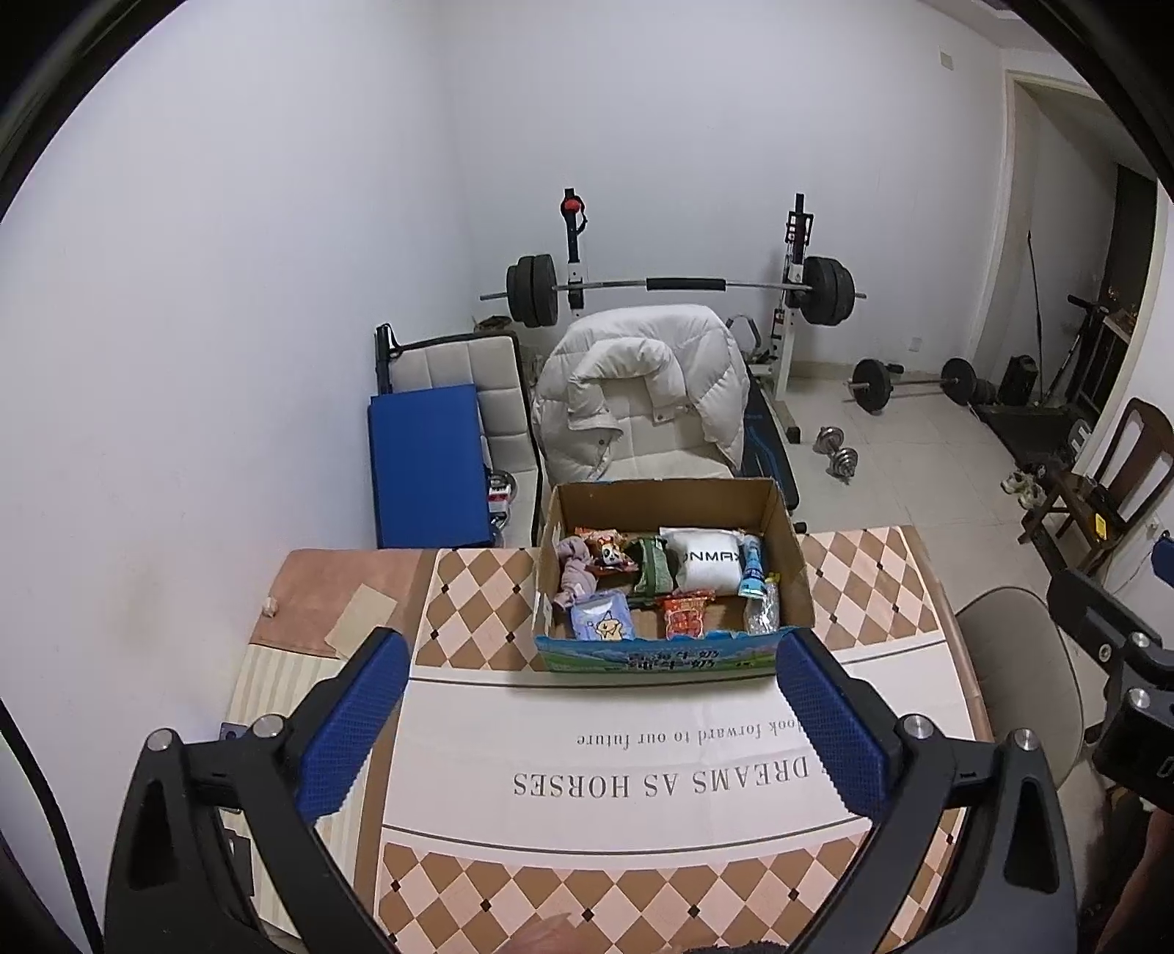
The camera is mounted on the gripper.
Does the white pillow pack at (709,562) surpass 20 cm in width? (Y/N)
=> N
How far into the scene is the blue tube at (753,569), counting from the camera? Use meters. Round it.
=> Roughly 0.58 m
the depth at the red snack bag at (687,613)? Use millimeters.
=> Roughly 578 mm
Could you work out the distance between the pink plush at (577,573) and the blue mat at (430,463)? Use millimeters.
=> Roughly 644 mm
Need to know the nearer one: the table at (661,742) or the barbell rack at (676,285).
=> The table
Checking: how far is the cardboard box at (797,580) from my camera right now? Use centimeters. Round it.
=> Roughly 54 cm
